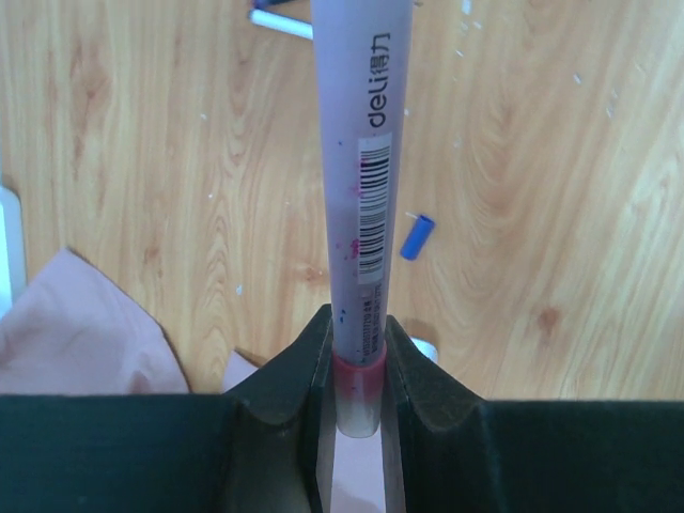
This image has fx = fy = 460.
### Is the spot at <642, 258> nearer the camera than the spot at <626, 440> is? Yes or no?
No.

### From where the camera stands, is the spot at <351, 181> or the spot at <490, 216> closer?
spot at <351, 181>

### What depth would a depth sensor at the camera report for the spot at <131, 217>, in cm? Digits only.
44.6

